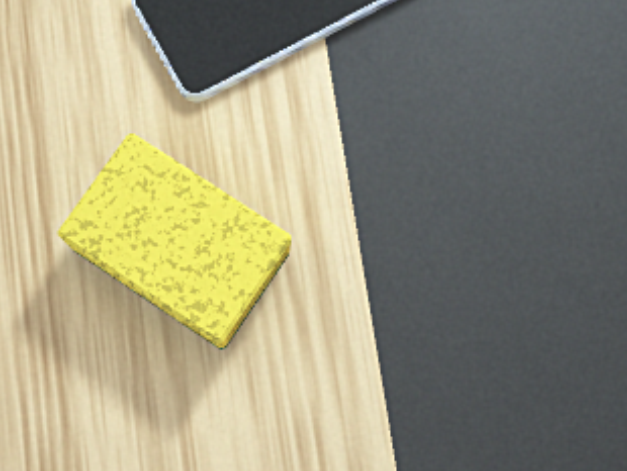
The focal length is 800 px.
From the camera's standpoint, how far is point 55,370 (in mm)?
393

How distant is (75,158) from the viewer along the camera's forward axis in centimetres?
42.0

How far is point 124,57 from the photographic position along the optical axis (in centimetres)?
43.6

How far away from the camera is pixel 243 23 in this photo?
43.6cm

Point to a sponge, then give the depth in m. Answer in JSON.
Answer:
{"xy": [176, 239], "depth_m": 0.380}

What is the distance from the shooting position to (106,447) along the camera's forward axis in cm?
38.6

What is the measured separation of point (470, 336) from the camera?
41.2 centimetres

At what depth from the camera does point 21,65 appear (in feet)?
1.41
